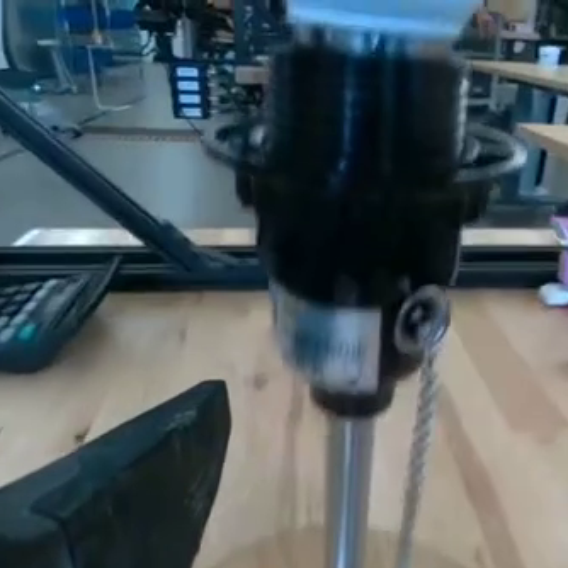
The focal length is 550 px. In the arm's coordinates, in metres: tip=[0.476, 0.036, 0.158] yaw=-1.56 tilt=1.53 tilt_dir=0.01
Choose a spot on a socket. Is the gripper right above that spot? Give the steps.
Socket: pixel (361, 177)
Where the gripper would land: (415, 399)
Error right in the picture ≈ -0.012 m
Error up in the picture ≈ -0.010 m, ignoring height (the point only appears above the landing spot because of the viewpoint)
Picture right, in the arm's axes = (cos(yaw), sin(yaw)) = (cos(-1.56), sin(-1.56)) = (0.011, -1.000)
Picture up, in the arm's axes = (-sin(yaw), cos(yaw)) = (1.000, 0.011)
Move = error right × picture right + error up × picture up = -0.012 × (0.011, -1.000) + (-0.010) × (1.000, 0.011) = (-0.010, 0.012) m
Goal = tip + move = (0.476, 0.036) + (-0.010, 0.012) = (0.466, 0.048) m
Length of the move = √((-0.010)² + 0.012²) = 0.016 m
Lined up (within 0.02 m)? 0.016 < 0.02, so yes
